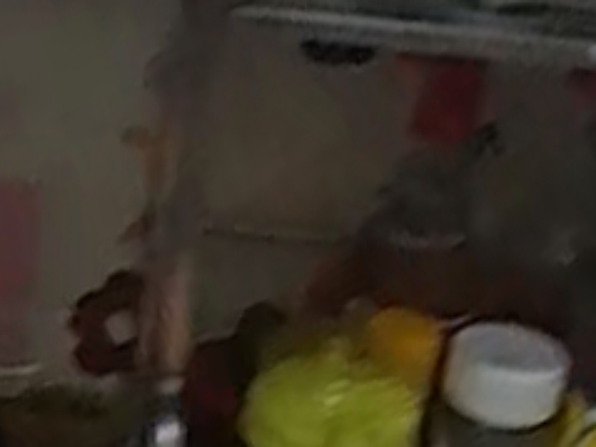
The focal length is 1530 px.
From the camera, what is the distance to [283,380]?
26.90 inches

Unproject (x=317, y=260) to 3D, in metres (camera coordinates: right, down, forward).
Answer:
(0.011, 0.021, 0.852)

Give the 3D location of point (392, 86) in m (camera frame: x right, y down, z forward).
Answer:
(0.047, -0.069, 0.778)

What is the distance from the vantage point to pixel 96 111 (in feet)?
2.71

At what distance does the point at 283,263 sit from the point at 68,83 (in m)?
0.16

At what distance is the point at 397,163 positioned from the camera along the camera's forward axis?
2.644 feet

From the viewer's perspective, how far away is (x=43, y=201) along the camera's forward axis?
0.83 meters

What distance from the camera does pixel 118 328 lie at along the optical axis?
85.7 cm

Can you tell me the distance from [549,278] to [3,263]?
11.68 inches

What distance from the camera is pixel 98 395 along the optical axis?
87.2cm

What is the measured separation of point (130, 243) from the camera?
832mm

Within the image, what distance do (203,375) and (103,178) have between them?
143mm

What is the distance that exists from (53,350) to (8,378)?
3.2 cm

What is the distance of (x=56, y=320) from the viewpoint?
0.86 meters

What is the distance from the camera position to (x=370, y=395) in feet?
2.23

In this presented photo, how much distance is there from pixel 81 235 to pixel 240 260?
0.293 feet

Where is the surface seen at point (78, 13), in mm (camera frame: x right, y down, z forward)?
(-113, -108, 778)
